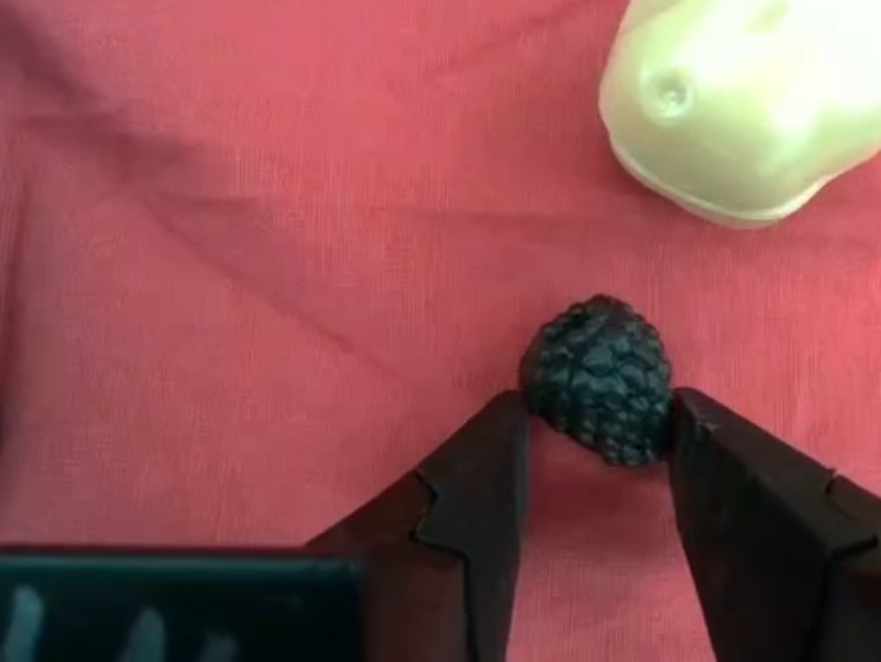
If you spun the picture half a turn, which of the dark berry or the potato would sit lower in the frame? the potato
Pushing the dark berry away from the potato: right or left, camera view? left
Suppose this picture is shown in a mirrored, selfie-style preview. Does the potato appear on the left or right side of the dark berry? left
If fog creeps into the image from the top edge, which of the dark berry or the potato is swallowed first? the potato
